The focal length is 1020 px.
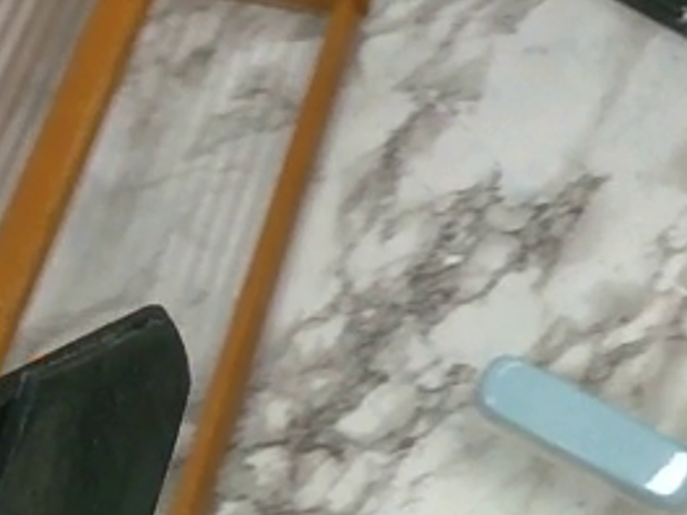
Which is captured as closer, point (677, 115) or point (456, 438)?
point (456, 438)

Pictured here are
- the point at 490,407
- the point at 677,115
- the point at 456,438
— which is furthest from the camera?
the point at 677,115

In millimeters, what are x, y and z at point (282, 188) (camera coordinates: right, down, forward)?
(-28, -34, 510)

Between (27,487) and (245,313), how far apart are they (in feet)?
1.254

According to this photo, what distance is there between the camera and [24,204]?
1.245ft

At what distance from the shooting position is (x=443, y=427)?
0.486 meters

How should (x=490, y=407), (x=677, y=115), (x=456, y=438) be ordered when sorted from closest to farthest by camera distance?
(x=490, y=407) → (x=456, y=438) → (x=677, y=115)

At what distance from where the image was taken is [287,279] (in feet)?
1.722

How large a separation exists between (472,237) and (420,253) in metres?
0.027

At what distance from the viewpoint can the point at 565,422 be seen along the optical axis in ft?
1.417

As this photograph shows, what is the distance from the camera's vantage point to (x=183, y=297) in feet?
1.737

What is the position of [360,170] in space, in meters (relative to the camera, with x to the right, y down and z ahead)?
(0.010, -0.046, 0.539)

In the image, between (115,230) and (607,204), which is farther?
(115,230)

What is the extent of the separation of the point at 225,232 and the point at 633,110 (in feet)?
0.730

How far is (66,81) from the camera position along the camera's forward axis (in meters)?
0.392

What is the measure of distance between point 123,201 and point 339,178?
0.366 feet

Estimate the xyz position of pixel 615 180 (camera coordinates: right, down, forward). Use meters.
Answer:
(0.141, -0.039, 0.514)

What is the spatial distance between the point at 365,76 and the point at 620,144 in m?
0.143

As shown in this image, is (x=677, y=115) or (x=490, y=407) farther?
(x=677, y=115)

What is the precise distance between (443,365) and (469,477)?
5.5 centimetres

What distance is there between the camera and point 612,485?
17.45 inches

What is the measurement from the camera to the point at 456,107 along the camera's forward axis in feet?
1.779

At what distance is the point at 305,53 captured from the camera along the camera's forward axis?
0.567 metres
